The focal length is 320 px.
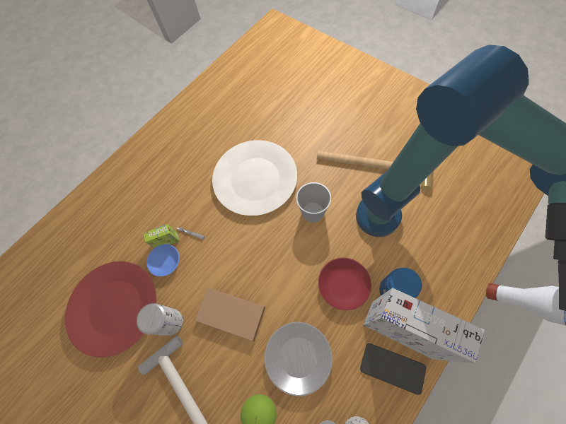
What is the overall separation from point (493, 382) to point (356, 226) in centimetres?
64.6

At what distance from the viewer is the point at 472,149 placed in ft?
3.18

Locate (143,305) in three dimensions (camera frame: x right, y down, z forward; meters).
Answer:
(-0.367, 0.246, 0.853)

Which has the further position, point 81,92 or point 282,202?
point 81,92

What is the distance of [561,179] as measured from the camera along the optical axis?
0.52 metres

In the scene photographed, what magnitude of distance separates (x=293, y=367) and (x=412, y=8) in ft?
7.77

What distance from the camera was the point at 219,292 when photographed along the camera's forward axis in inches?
32.85

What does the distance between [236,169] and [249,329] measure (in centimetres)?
46.9

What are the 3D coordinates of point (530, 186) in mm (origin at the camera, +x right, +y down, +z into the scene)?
(695, -70, 910)

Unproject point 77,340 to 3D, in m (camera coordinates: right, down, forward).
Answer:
(-0.518, 0.324, 0.819)

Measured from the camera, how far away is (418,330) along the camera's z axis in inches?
23.29

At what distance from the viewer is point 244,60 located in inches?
46.25

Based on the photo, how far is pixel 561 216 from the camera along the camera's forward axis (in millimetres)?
519

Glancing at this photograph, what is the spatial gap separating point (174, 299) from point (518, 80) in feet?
2.75

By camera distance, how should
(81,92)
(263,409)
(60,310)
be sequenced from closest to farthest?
(263,409), (60,310), (81,92)

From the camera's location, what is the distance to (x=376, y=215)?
2.566 ft

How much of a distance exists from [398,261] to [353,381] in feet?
1.04

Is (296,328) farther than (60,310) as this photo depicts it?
No

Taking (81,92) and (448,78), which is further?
(81,92)

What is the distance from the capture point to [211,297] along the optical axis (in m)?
0.83

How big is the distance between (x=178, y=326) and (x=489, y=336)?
1.10m

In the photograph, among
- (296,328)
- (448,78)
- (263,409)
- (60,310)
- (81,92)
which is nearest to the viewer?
(448,78)

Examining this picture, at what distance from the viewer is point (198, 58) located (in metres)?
2.16
